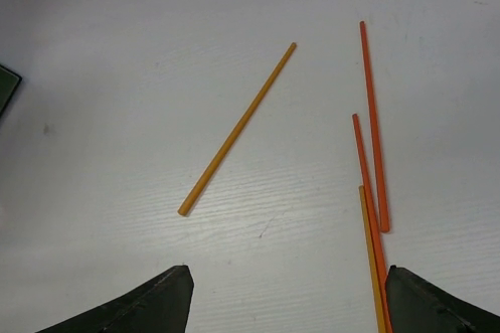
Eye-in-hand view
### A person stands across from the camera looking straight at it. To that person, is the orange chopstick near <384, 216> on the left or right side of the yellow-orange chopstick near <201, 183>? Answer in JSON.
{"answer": "left"}

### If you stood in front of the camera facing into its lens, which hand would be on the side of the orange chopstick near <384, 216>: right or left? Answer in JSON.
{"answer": "left"}

